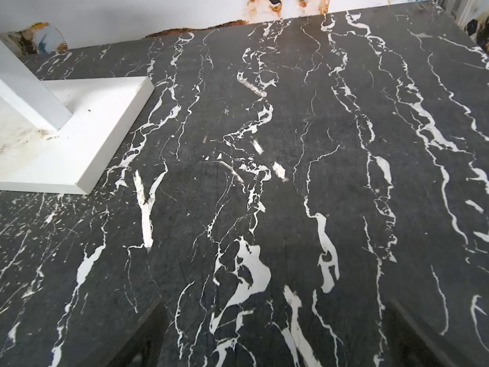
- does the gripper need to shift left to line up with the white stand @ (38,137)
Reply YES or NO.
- YES
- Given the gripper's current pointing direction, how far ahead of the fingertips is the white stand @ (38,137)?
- 0.17 m
